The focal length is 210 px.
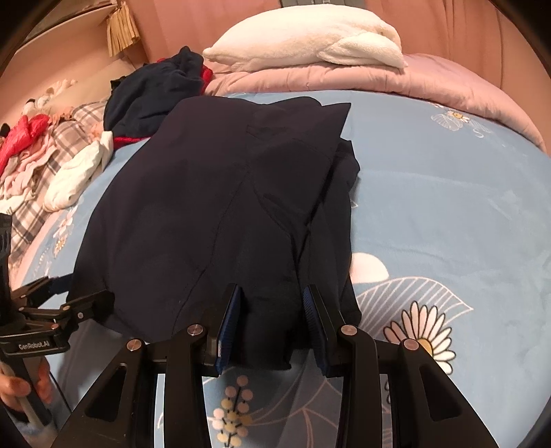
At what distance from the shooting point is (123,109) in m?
0.364

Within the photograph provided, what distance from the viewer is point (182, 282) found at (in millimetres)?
128

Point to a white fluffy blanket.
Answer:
[310, 41]

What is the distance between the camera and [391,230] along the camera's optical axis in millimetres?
131

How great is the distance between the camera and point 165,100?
1.142 feet

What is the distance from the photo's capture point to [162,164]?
18.0 centimetres

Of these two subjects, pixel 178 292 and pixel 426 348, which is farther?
pixel 178 292

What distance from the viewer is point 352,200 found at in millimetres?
155

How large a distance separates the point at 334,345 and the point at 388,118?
292 mm

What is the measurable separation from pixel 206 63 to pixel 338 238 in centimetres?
57.4

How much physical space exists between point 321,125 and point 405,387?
7.37 inches

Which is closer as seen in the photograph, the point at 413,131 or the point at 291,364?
the point at 291,364

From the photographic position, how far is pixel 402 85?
276mm

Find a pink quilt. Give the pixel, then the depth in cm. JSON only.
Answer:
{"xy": [430, 86], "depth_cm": 24.9}

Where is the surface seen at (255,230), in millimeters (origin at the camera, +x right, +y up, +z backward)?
(-13, 3, -133)

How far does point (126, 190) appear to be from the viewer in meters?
0.171

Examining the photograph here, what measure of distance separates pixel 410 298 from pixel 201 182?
0.570ft

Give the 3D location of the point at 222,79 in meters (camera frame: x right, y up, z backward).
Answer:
(-0.129, 0.379, -0.407)
